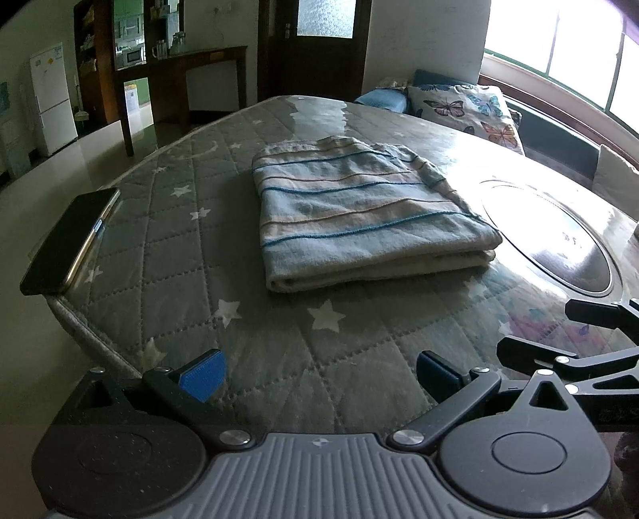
Q1. Depth reading at the folded striped garment near (359,216)? Tell me briefly.
A1. Roughly 9.5 inches.

Q2. Please compare the smartphone near (70,244) and pixel (441,422) and say which is nearer to the camera. Tell me briefly.
A2. It looks like pixel (441,422) is nearer.

Q3. Taking 5 inches as the threshold, is the quilted star-print table cover near (167,256) beyond it from the camera? Write 1 for yes and 0 for no.
A3. 1

